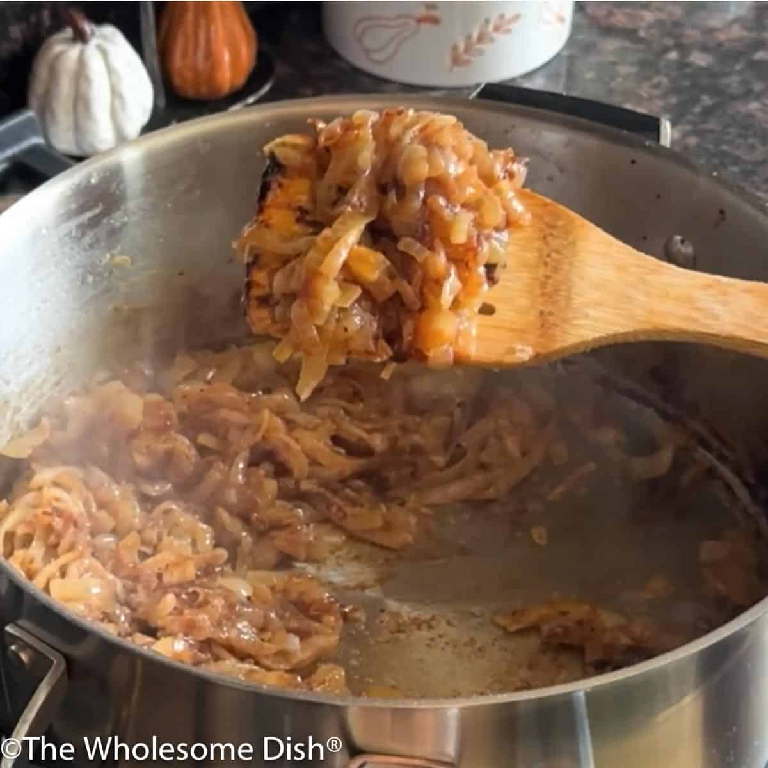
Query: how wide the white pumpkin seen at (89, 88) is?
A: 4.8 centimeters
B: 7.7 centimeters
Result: B: 7.7 centimeters
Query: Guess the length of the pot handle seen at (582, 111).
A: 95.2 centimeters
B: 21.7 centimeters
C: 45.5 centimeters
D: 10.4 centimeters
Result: D: 10.4 centimeters
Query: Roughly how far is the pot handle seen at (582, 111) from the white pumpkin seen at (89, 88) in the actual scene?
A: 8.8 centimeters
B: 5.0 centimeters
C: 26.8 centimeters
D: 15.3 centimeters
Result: C: 26.8 centimeters
